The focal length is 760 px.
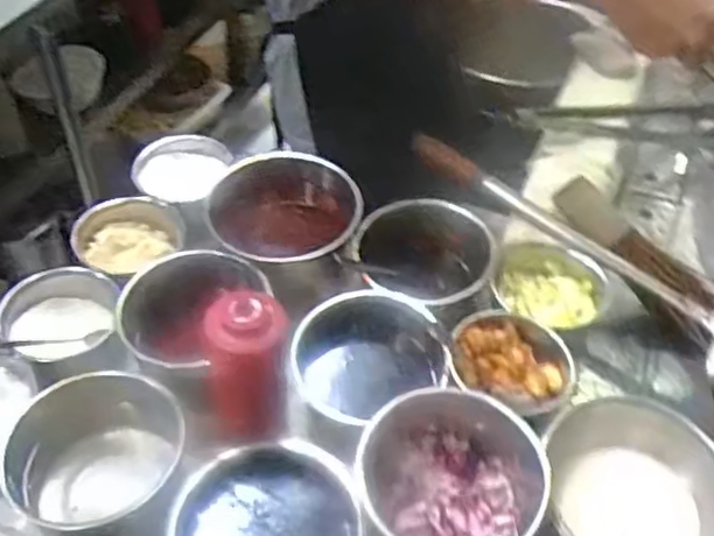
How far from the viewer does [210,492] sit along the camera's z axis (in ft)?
2.176

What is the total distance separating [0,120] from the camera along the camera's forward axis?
4.486ft

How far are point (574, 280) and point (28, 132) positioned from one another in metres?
1.078

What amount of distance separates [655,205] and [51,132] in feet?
3.597

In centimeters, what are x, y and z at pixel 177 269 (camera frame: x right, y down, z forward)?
(-18.8, 0.2, 80.1)

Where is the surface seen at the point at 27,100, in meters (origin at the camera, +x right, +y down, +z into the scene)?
(-0.601, -0.305, 1.389)

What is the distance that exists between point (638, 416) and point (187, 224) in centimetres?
53.6

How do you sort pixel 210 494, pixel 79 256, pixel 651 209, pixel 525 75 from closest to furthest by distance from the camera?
pixel 210 494 < pixel 79 256 < pixel 651 209 < pixel 525 75

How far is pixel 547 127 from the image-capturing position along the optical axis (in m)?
1.038

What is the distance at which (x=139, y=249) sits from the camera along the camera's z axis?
2.914ft

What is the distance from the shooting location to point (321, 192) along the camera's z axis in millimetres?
921

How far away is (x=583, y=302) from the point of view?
803mm

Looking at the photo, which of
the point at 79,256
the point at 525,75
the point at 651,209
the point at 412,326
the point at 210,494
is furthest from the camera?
the point at 525,75

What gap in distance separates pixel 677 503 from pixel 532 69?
1000mm

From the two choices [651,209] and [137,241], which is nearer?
[137,241]

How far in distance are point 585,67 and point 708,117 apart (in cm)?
19.6

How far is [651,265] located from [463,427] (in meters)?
0.336

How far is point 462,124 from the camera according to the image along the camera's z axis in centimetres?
161.5

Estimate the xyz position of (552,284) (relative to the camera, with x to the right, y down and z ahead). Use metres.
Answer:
(0.214, 0.019, 0.834)

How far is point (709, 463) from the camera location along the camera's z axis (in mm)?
691

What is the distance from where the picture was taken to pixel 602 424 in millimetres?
720

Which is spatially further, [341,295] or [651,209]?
[651,209]

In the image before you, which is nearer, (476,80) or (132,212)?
(132,212)
